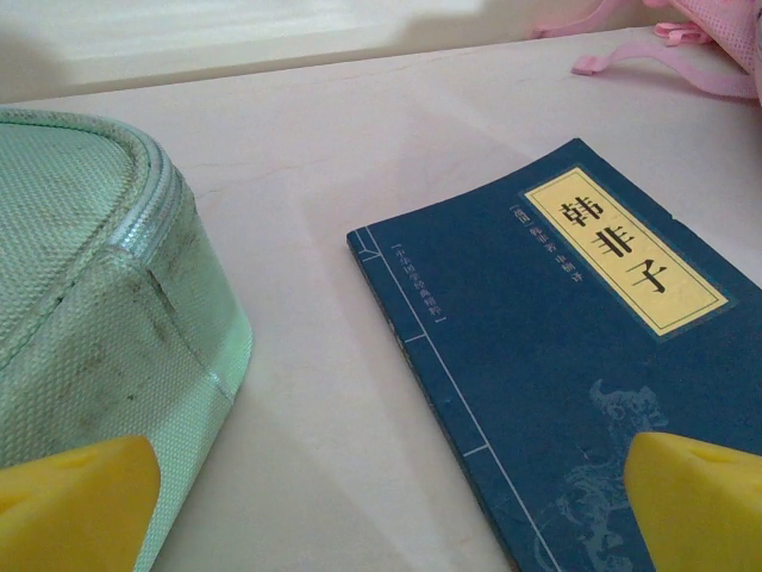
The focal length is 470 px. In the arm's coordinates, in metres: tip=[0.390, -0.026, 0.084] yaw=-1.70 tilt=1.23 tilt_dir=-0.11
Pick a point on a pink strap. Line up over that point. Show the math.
Pink strap: at (718, 84)
Where the gripper would land: (401, 550)
Offset right in the picture ≈ 0.218 m
Offset up in the picture ≈ 0.270 m
Picture right, in the arm's axes = (cos(yaw), sin(yaw)) = (cos(-1.70), sin(-1.70)) = (-0.129, -0.992)
Picture up, in the arm's axes = (-sin(yaw), cos(yaw)) = (0.992, -0.129)
Move = offset right * picture right + offset up * picture up = 0.218 * (-0.129, -0.992) + 0.270 * (0.992, -0.129) = (0.240, -0.251) m
Goal = tip + move = (0.390, -0.026) + (0.240, -0.251) = (0.630, -0.277) m
Length of the move = sqrt(0.240^2 + (-0.251)^2) = 0.347 m
Lined up before moving (within 0.02 m)? 0.347 >= 0.02, so no
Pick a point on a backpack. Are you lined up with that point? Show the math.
Backpack: at (729, 23)
Where the gripper would land: (401, 550)
Offset right in the picture ≈ 0.242 m
Offset up in the picture ≈ 0.324 m
Picture right, in the arm's axes = (cos(yaw), sin(yaw)) = (cos(-1.70), sin(-1.70)) = (-0.129, -0.992)
Picture up, in the arm's axes = (-sin(yaw), cos(yaw)) = (0.992, -0.129)
Move = offset right * picture right + offset up * picture up = 0.242 * (-0.129, -0.992) + 0.324 * (0.992, -0.129) = (0.290, -0.282) m
Goal = tip + move = (0.390, -0.026) + (0.290, -0.282) = (0.680, -0.308) m
Length of the move = sqrt(0.290^2 + (-0.282)^2) = 0.405 m
Lined up (within 0.02 m)? 0.405 >= 0.02, so no
